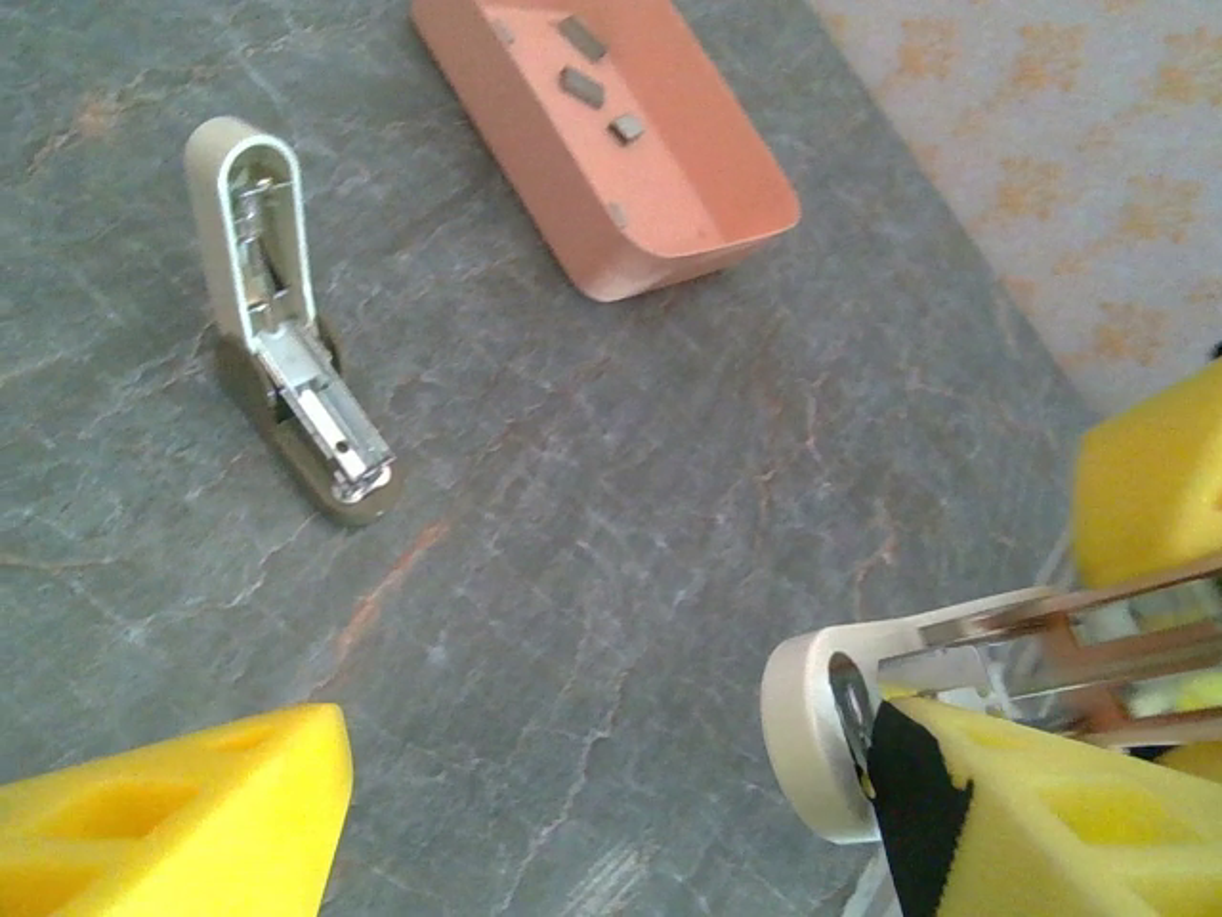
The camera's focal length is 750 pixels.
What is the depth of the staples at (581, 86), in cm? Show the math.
Physical span: about 2.5 cm
Edge pixels: (560, 74), (605, 101)
Span in pixels = sqrt((605 - 560)^2 + (101 - 74)^2) = 52 px
Depth = focal length * physical span / span in pixels = 750 * 2.5 / 52 = 36.1 cm
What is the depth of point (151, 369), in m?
0.21
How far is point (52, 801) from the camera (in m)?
0.07
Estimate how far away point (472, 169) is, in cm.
31.7
